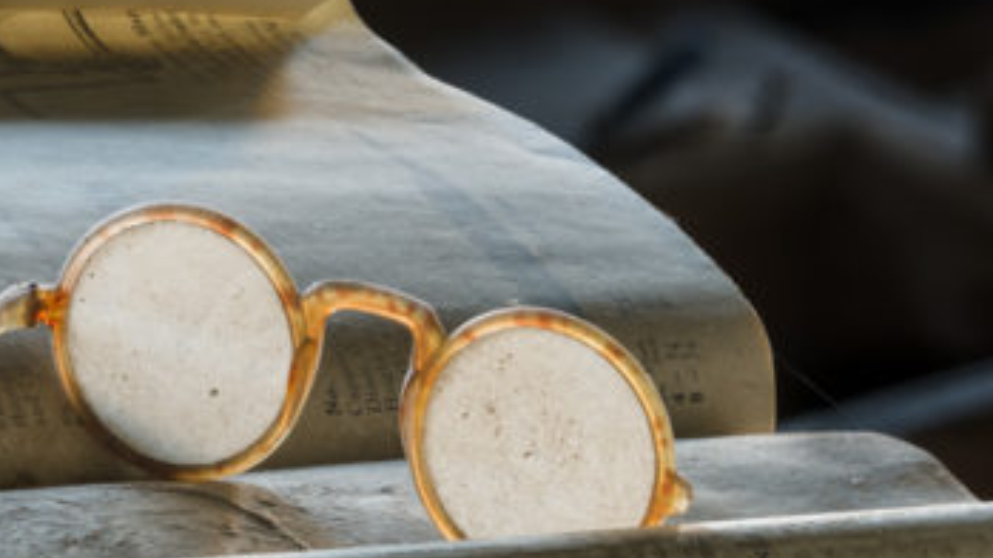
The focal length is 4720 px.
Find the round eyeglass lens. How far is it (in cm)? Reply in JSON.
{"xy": [177, 343], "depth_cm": 82.1}
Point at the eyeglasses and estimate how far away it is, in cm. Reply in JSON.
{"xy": [251, 368], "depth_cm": 81.9}
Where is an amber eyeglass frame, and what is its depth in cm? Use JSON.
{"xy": [291, 402], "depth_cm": 82.0}
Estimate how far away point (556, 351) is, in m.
0.785
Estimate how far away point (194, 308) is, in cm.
81.5
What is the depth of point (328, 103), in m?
1.001
